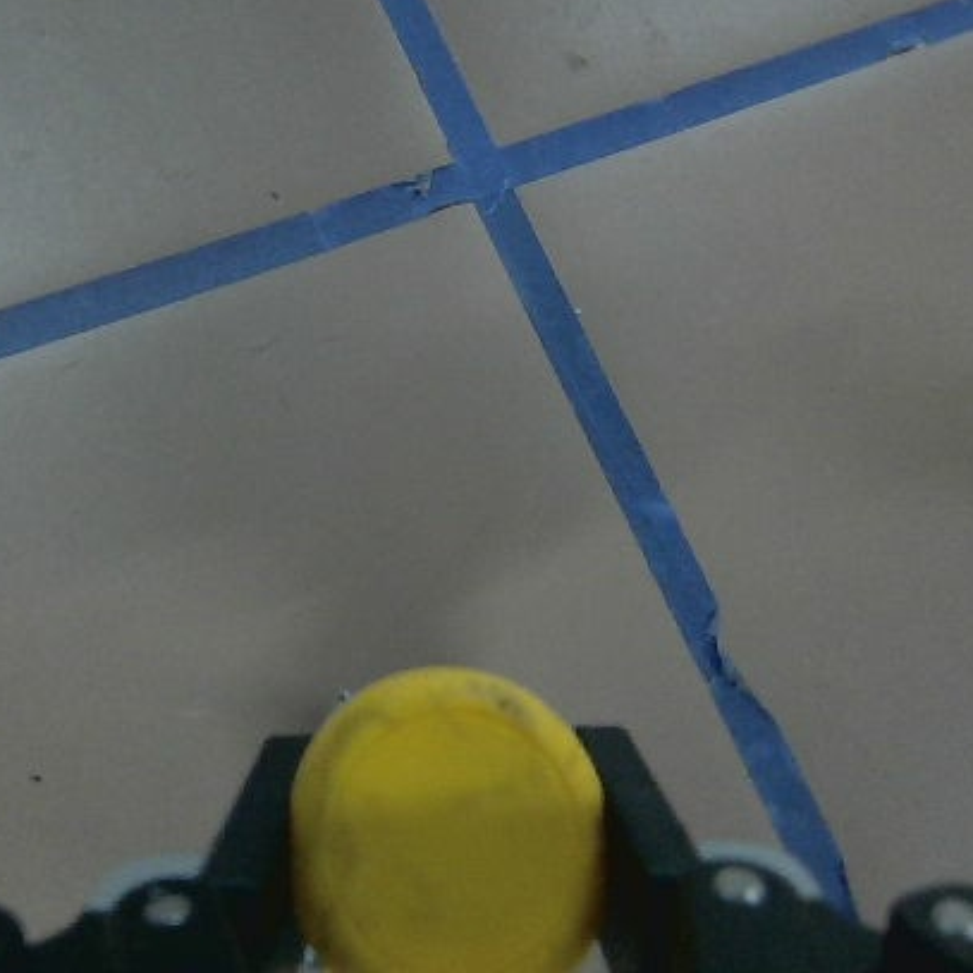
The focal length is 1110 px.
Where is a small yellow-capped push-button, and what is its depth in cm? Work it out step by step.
Pixel: (450, 854)
Edges: (292, 819), (601, 819)
Apparent size = 601 − 292 = 309 px
True size ≈ 3.6 cm
Distance = focal length × true size ÷ apparent size = 1110 × 3.6 ÷ 309 = 12.9 cm
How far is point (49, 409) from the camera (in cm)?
22.1
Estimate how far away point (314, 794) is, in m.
0.132
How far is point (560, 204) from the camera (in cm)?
24.5
